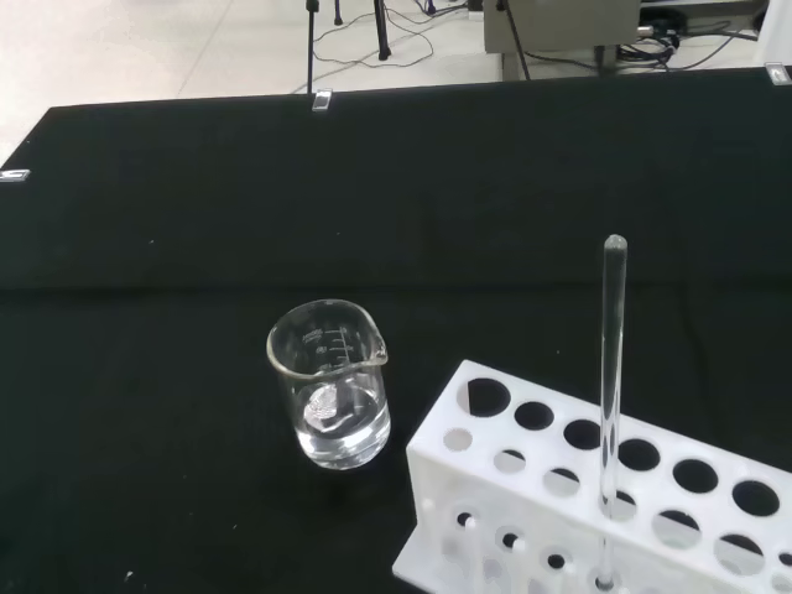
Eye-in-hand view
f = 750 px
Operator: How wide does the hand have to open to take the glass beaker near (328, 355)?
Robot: Around 0.062 meters, I'd say.
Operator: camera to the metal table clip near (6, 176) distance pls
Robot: Somewhere near 0.830 meters.
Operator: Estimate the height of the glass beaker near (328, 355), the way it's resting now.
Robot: It's 0.099 meters tall.
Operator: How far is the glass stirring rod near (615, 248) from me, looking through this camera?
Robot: The depth is 0.269 meters.
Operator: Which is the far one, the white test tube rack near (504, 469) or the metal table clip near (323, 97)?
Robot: The metal table clip, it's more distant.
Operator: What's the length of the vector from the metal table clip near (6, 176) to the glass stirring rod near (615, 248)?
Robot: Around 0.762 meters, point to point.
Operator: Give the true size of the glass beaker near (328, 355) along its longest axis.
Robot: Best guess, 0.113 meters.
